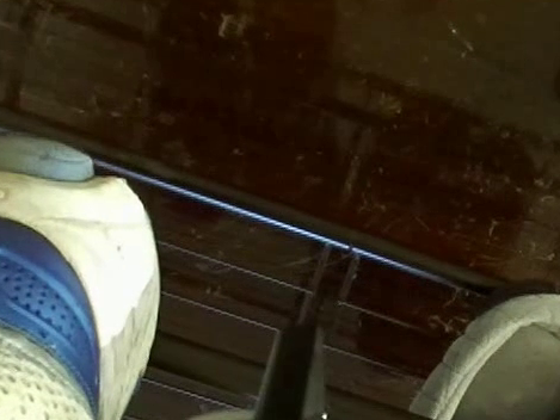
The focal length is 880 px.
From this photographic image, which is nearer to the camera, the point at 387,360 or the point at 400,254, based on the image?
the point at 400,254

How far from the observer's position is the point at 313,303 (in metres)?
0.677

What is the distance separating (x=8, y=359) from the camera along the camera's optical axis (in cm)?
22.8

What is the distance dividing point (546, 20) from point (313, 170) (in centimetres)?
19.1

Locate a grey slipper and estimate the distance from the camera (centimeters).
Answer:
(515, 384), 46.7 centimeters

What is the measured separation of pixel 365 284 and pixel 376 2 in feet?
0.687

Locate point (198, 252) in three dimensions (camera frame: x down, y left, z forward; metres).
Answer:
(0.033, 0.060, 0.677)

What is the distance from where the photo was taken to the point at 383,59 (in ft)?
1.963

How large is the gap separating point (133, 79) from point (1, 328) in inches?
16.64

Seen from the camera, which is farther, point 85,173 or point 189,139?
point 189,139

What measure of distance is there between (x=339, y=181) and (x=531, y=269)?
15.7cm

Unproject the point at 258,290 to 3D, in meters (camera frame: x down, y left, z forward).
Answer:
(0.062, 0.016, 0.681)

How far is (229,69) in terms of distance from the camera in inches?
24.39

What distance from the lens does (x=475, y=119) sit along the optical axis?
0.602 metres

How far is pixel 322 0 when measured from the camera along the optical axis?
592 millimetres

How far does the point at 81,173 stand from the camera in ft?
0.923

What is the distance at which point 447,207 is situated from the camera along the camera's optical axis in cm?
62.6

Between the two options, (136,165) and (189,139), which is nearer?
(136,165)
